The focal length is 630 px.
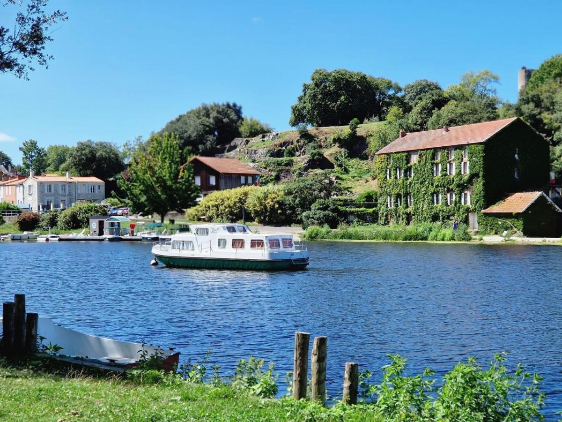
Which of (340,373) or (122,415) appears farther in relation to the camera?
(340,373)

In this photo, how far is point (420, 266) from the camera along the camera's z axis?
48.9m

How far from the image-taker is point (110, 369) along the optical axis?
1598cm

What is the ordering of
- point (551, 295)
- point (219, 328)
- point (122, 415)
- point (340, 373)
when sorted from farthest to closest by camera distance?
point (551, 295) → point (219, 328) → point (340, 373) → point (122, 415)

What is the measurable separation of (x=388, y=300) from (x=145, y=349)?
18.2m

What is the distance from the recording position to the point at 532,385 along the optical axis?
17109mm

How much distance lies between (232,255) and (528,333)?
28.6 meters

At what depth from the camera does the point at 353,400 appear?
43.3ft

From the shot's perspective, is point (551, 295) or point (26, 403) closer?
point (26, 403)

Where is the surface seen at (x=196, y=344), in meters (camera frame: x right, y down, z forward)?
(-3.13, 4.96, 23.20)

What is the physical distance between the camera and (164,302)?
3412cm

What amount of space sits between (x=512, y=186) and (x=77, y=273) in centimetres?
5080

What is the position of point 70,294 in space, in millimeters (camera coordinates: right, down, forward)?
(-12591, 4989, 37344)

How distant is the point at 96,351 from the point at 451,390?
10716 millimetres

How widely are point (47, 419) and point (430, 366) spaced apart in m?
12.4

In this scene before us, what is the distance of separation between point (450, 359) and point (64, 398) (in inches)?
507

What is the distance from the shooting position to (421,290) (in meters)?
36.8

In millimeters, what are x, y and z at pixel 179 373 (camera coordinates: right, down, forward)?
(-2770, 4425, 17016)

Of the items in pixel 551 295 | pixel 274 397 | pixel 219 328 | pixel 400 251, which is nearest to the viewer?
pixel 274 397

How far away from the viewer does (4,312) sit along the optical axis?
659 inches

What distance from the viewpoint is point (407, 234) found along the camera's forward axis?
240 ft

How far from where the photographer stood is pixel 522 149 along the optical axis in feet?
247

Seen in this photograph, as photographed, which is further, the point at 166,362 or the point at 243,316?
the point at 243,316
